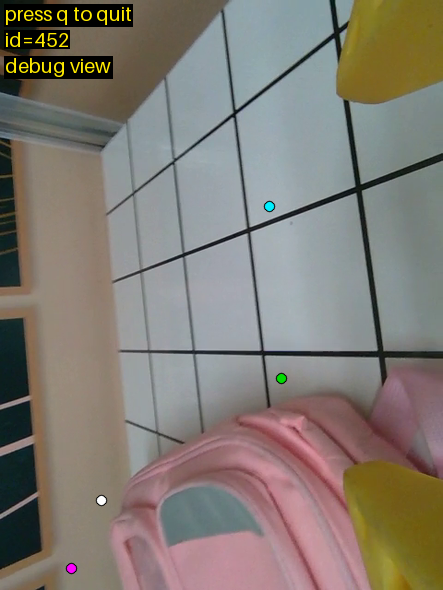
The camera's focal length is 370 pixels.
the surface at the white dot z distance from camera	51.9 centimetres
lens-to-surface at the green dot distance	27.6 centimetres
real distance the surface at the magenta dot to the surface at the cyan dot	54.2 centimetres
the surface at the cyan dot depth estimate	27.8 centimetres
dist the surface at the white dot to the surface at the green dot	40.2 centimetres
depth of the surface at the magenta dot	48.8 centimetres
